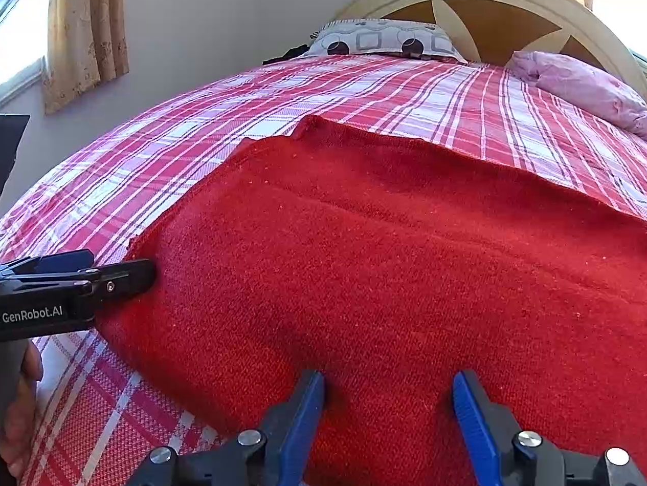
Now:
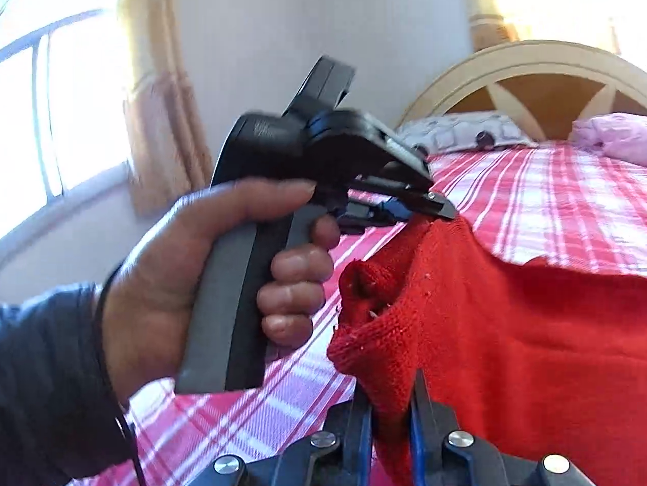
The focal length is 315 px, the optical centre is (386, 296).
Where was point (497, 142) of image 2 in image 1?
[425, 51]
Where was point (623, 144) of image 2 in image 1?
[560, 81]
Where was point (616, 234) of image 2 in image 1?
[520, 144]
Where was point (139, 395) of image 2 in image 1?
hidden
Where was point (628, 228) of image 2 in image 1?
[537, 143]
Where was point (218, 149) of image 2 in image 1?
[136, 40]
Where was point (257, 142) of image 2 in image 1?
moved
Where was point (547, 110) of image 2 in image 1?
[490, 35]
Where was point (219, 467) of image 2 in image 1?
on the gripper
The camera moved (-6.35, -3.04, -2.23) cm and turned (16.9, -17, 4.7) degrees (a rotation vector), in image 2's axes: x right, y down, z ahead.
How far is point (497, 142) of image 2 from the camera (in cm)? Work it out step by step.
Match in image 1: (425, 51)
Lens distortion: too large to triangulate
Depth ≈ 108.8 cm
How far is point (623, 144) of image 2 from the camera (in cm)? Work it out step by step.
Match in image 1: (560, 81)
Lens distortion: too large to triangulate
Depth ≈ 76.9 cm
